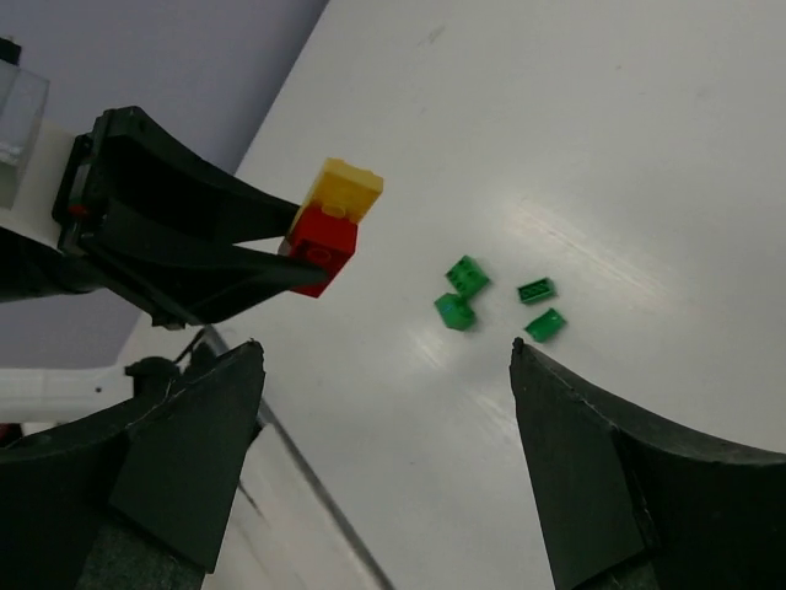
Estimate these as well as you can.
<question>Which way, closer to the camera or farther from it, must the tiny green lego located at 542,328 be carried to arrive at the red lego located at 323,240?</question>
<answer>closer</answer>
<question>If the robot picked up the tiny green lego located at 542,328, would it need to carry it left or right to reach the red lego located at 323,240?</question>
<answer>left</answer>
